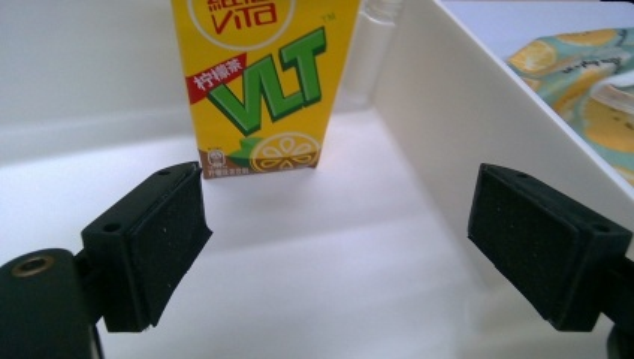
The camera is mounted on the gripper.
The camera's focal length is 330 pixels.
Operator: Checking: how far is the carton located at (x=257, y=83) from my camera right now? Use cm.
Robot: about 13.0 cm
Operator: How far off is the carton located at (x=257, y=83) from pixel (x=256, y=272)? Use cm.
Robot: about 8.5 cm
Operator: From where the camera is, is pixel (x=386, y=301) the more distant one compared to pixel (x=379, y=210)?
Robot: no
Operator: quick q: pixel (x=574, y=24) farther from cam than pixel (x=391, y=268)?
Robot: yes
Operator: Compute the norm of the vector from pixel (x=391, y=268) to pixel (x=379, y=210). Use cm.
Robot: about 3.3 cm
